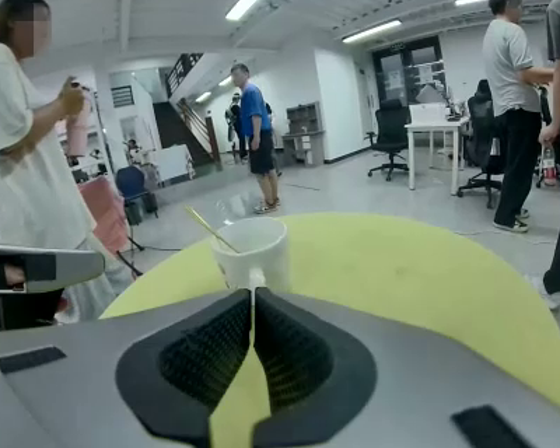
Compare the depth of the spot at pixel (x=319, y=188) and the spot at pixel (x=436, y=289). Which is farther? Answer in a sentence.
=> Between the spot at pixel (x=319, y=188) and the spot at pixel (x=436, y=289), the more distant from the lens is the spot at pixel (x=319, y=188).
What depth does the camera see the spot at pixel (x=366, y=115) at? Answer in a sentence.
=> The distance between the lens and the spot at pixel (x=366, y=115) is 5.15 m.
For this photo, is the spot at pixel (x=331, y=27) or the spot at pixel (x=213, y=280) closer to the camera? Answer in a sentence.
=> Measured from the camera, the closer of the spot at pixel (x=331, y=27) and the spot at pixel (x=213, y=280) is the spot at pixel (x=213, y=280).
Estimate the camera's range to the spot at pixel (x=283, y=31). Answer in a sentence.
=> From where the picture was taken, the spot at pixel (x=283, y=31) is about 3.48 m away.
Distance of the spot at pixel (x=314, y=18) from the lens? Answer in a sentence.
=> Judging by eye, the spot at pixel (x=314, y=18) is 3.10 m from the camera.
